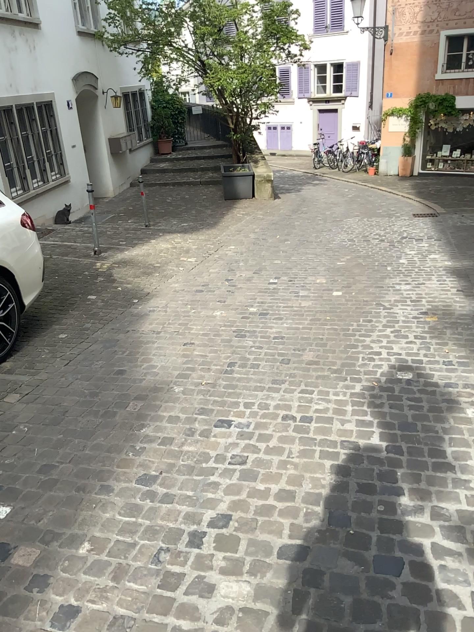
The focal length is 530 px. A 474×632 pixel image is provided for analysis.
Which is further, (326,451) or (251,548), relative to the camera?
(326,451)

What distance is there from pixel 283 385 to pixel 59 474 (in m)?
1.37

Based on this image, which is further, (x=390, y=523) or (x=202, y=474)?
(x=202, y=474)

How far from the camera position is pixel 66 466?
2.51 m

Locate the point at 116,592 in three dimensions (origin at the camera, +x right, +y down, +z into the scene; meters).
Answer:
(-0.41, 0.97, 1.80)

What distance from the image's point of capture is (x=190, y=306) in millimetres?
4703

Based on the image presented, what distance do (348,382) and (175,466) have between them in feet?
3.97

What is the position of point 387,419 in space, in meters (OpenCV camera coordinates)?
(0.78, 0.57, 2.72)

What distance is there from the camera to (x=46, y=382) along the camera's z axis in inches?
134

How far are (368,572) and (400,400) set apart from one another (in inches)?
49.5

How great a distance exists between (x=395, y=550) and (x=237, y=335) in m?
2.27

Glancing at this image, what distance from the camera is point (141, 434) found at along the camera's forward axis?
9.02 ft

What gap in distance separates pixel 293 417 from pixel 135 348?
4.99ft

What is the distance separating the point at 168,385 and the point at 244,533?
1401 mm

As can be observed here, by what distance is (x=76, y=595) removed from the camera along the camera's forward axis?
1796 mm

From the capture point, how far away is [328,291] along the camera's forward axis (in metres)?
4.86

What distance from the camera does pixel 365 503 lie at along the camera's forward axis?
213 centimetres

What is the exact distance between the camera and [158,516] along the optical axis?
215 centimetres

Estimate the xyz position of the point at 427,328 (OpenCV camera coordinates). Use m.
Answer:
(1.42, 0.14, 3.89)

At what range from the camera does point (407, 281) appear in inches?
197
